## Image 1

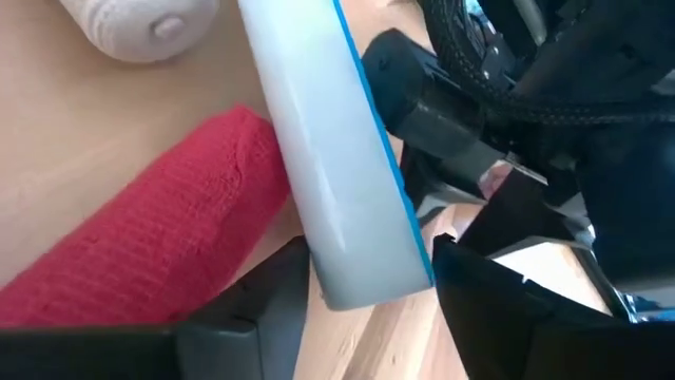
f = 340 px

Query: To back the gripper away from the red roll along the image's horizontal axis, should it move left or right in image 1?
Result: Right
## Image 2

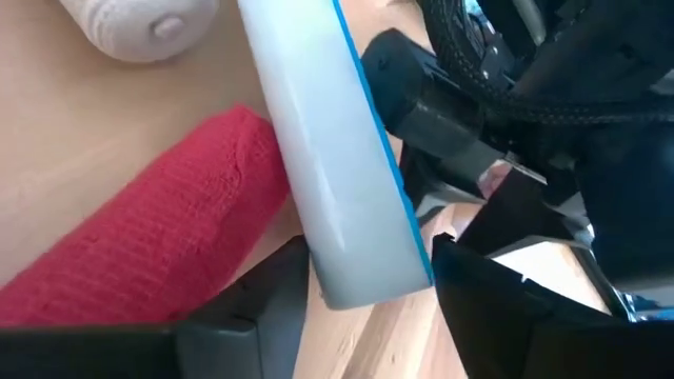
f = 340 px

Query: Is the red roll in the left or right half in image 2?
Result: Left
